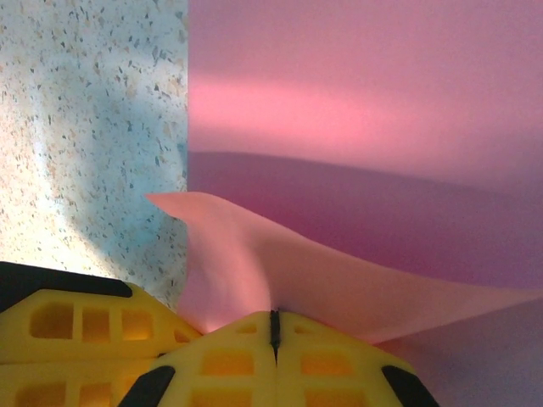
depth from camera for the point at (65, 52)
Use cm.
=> Its depth is about 12.5 centimeters.
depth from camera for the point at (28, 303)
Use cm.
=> Its depth is about 8.3 centimeters.
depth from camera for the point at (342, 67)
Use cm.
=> Its depth is about 6.8 centimeters.
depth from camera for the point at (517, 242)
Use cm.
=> Its depth is about 5.8 centimeters.
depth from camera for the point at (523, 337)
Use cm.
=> Its depth is about 6.1 centimeters.
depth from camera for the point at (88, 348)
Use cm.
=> Its depth is about 8.6 centimeters.
